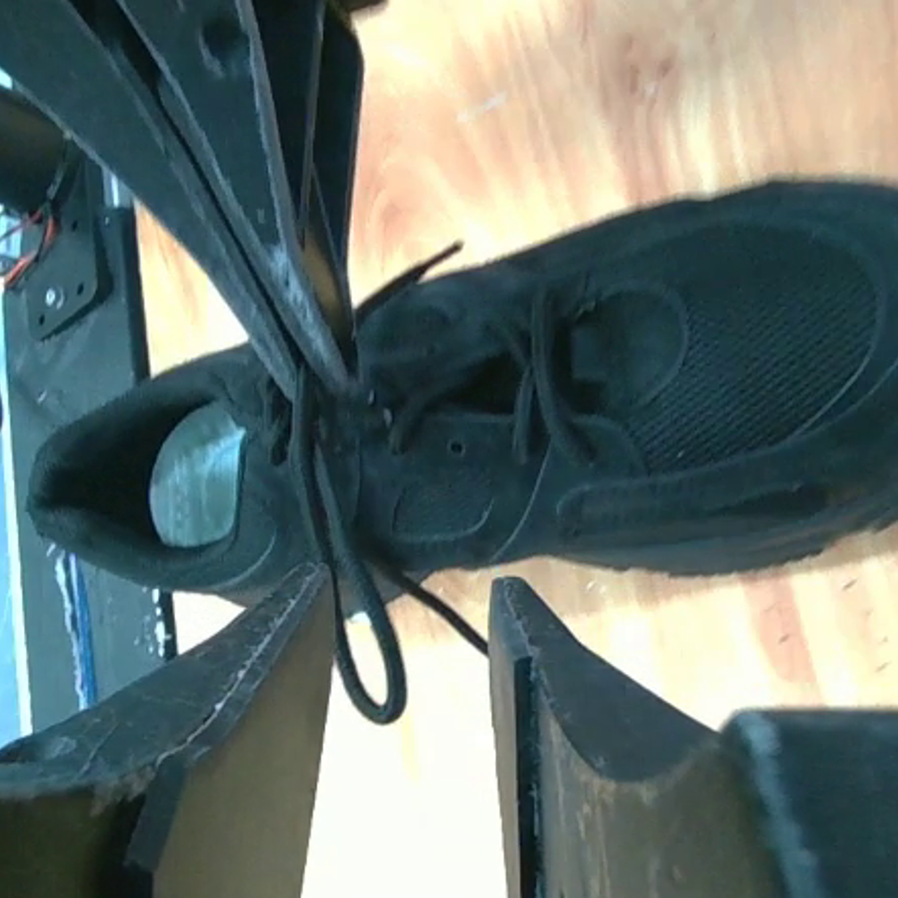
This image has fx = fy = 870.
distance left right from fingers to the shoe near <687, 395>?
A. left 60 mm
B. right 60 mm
B
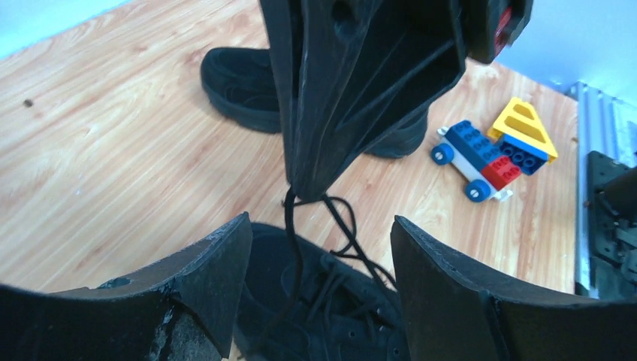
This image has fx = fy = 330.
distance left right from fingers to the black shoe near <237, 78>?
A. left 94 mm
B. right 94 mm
A
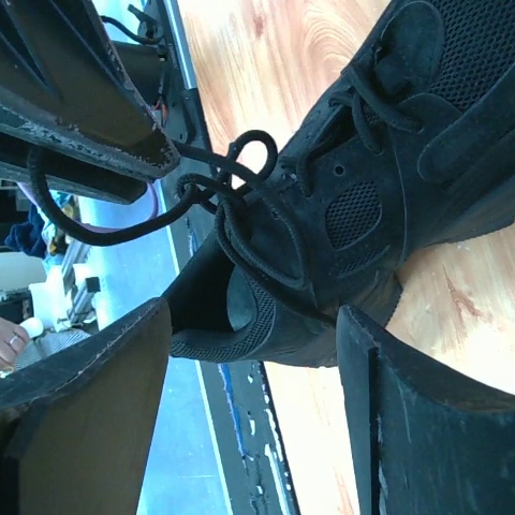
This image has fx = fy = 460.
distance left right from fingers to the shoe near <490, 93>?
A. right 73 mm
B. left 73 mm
A
